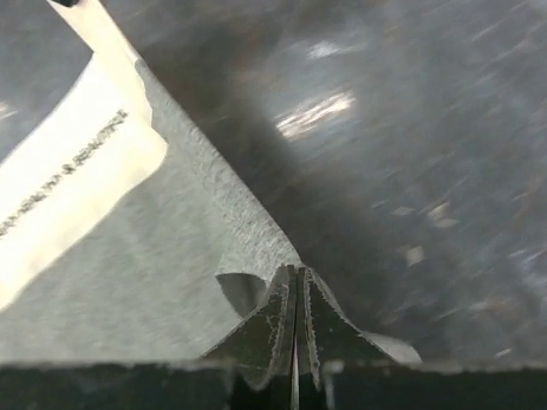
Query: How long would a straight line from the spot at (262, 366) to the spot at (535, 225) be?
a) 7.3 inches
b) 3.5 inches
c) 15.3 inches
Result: a)
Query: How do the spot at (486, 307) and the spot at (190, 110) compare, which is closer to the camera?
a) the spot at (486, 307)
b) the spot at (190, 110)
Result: a)
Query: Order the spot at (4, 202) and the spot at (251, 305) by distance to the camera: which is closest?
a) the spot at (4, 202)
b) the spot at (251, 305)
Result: b)
